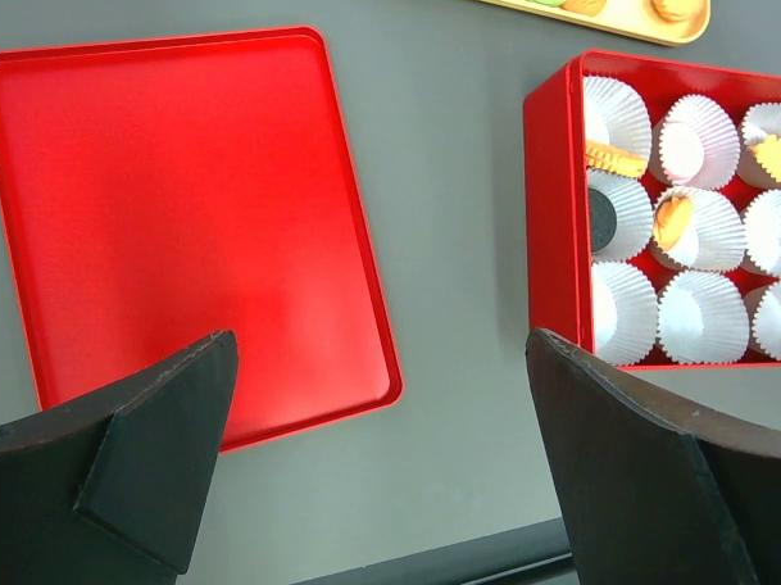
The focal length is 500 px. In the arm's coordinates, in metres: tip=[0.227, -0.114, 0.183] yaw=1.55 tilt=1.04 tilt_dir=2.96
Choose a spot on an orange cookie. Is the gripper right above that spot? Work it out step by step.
Orange cookie: pixel (589, 0)
Going straight down, the gripper lands at: (313, 347)
Error right in the picture ≈ 0.203 m
Error up in the picture ≈ 0.260 m
Picture right, in the arm's axes = (cos(yaw), sin(yaw)) = (cos(1.55), sin(1.55)) = (0.021, 1.000)
Picture up, in the arm's axes = (-sin(yaw), cos(yaw)) = (-1.000, 0.021)
Move = error right · picture right + error up · picture up = 0.203 · (0.021, 1.000) + 0.260 · (-1.000, 0.021) = (-0.256, 0.208) m
Goal = tip + move = (0.227, -0.114) + (-0.256, 0.208) = (-0.029, 0.094) m
Distance to move = √((-0.256)² + 0.208²) = 0.330 m
Lined up (within 0.02 m)? 0.330 ≥ 0.02, so no
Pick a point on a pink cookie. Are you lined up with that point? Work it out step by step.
Pink cookie: pixel (682, 149)
Going straight down, the gripper lands at: (313, 347)
Error right in the picture ≈ 0.278 m
Error up in the picture ≈ 0.149 m
Picture right, in the arm's axes = (cos(yaw), sin(yaw)) = (cos(1.55), sin(1.55)) = (0.021, 1.000)
Picture up, in the arm's axes = (-sin(yaw), cos(yaw)) = (-1.000, 0.021)
Move = error right · picture right + error up · picture up = 0.278 · (0.021, 1.000) + 0.149 · (-1.000, 0.021) = (-0.143, 0.281) m
Goal = tip + move = (0.227, -0.114) + (-0.143, 0.281) = (0.084, 0.167) m
Distance to move = √((-0.143)² + 0.281²) = 0.315 m
Lined up (within 0.02 m)? 0.315 ≥ 0.02, so no
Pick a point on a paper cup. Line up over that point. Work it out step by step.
Paper cup: pixel (702, 312)
Going straight down, the gripper lands at: (313, 347)
Error right in the picture ≈ 0.281 m
Error up in the picture ≈ 0.024 m
Picture right, in the arm's axes = (cos(yaw), sin(yaw)) = (cos(1.55), sin(1.55)) = (0.021, 1.000)
Picture up, in the arm's axes = (-sin(yaw), cos(yaw)) = (-1.000, 0.021)
Move = error right · picture right + error up · picture up = 0.281 · (0.021, 1.000) + 0.024 · (-1.000, 0.021) = (-0.018, 0.282) m
Goal = tip + move = (0.227, -0.114) + (-0.018, 0.282) = (0.209, 0.168) m
Distance to move = √((-0.018)² + 0.282²) = 0.283 m
Lined up before moving (within 0.02 m)? 0.283 ≥ 0.02, so no
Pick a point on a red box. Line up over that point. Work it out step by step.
Red box: pixel (554, 110)
Going straight down, the gripper lands at: (313, 347)
Error right in the picture ≈ 0.150 m
Error up in the picture ≈ 0.151 m
Picture right, in the arm's axes = (cos(yaw), sin(yaw)) = (cos(1.55), sin(1.55)) = (0.021, 1.000)
Picture up, in the arm's axes = (-sin(yaw), cos(yaw)) = (-1.000, 0.021)
Move = error right · picture right + error up · picture up = 0.150 · (0.021, 1.000) + 0.151 · (-1.000, 0.021) = (-0.148, 0.153) m
Goal = tip + move = (0.227, -0.114) + (-0.148, 0.153) = (0.079, 0.039) m
Distance to move = √((-0.148)² + 0.153²) = 0.213 m
Lined up before moving (within 0.02 m)? 0.213 ≥ 0.02, so no
